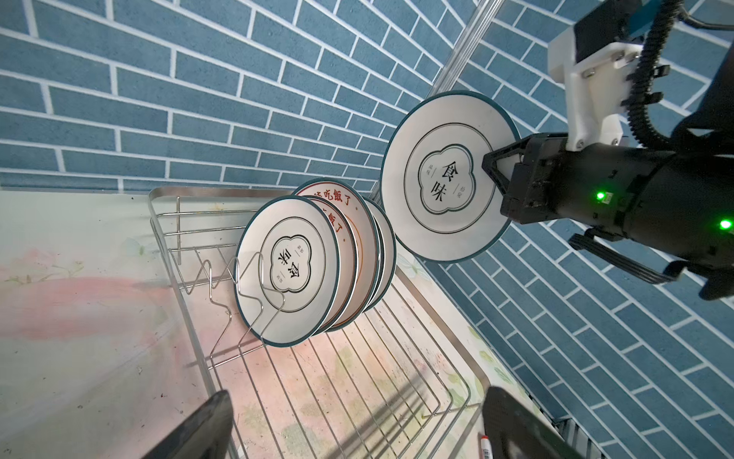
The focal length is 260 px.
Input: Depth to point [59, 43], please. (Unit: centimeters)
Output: That's 29.3 cm.
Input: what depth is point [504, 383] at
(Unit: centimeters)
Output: It's 55.0 cm away.
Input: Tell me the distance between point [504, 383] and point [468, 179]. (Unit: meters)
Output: It comes to 0.462 m.
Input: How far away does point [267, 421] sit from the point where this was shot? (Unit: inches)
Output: Estimated at 11.8 in.
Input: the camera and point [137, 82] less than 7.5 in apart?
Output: No.
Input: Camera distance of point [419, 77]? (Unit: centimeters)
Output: Point [419, 77] sits about 63.2 cm away.
